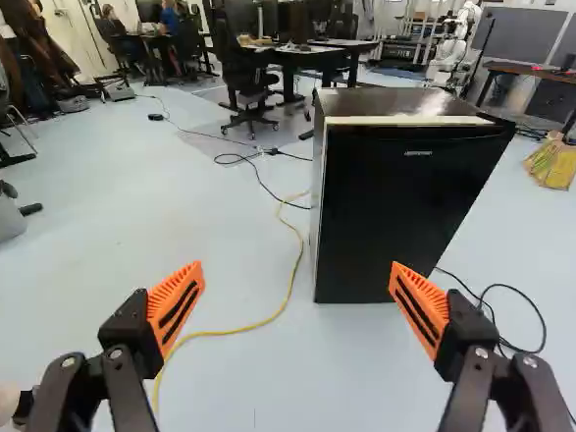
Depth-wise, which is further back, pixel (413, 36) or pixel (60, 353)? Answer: pixel (413, 36)
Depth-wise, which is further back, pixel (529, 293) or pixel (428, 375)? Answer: pixel (529, 293)
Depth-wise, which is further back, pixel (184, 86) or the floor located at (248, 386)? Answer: pixel (184, 86)
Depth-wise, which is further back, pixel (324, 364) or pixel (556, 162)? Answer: pixel (556, 162)
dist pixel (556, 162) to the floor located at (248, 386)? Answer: 2593 millimetres
